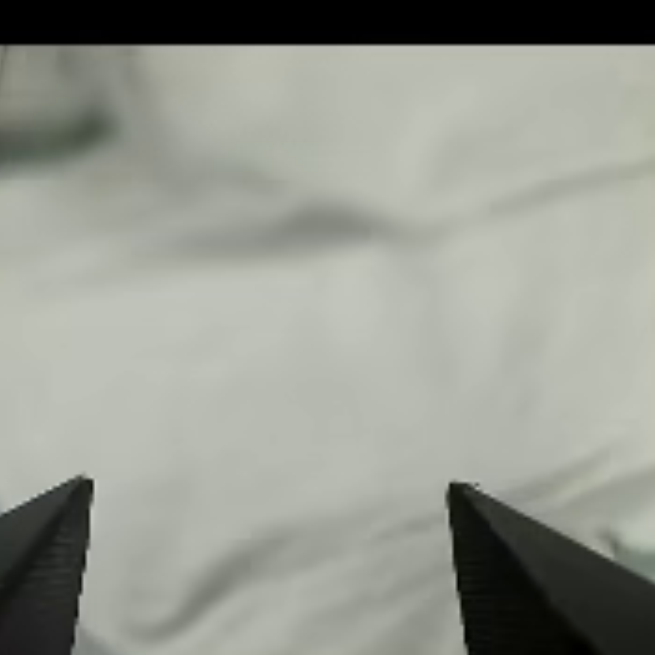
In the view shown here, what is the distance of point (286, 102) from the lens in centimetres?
22.0

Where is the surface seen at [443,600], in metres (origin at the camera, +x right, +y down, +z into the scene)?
(0.048, 0.114, 0.371)

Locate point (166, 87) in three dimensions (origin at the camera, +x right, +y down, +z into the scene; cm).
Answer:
(-3.6, -5.4, 20.4)

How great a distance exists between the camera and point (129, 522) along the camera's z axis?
0.270 metres

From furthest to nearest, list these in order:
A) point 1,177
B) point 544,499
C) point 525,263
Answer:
point 544,499, point 525,263, point 1,177

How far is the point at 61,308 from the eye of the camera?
0.727ft

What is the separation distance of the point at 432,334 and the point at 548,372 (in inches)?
2.32

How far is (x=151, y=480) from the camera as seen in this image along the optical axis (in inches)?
10.45

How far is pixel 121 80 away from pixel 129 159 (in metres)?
0.018

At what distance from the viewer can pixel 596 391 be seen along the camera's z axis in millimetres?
340

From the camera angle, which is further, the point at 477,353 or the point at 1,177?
the point at 477,353

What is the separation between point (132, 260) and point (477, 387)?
0.448 feet

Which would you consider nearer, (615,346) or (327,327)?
(327,327)

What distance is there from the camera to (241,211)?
23.0 cm

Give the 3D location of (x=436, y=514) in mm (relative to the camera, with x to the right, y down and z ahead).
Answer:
(41, 70, 336)

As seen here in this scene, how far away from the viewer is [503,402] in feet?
1.048

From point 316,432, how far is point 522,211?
92 millimetres

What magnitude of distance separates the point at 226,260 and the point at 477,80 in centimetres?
8.1

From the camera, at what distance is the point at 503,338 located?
30.1cm

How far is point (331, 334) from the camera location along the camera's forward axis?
0.874 feet

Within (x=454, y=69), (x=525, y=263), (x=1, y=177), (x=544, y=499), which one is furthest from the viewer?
(x=544, y=499)

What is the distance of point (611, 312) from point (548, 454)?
6.3 centimetres

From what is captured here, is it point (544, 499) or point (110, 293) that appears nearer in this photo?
point (110, 293)
